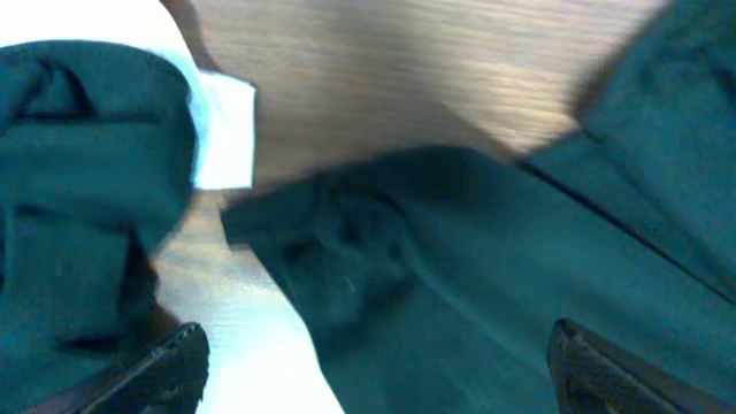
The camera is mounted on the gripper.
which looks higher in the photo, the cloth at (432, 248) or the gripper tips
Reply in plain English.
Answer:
In the photo, the cloth at (432, 248) appears higher than the gripper tips.
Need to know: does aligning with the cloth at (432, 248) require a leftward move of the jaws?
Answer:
no
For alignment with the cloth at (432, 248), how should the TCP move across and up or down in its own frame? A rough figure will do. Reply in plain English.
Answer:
The gripper should go 0.03 meters right and 0.03 meters down.
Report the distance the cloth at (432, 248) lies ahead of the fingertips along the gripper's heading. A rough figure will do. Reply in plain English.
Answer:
Looks like 0.09 meters.
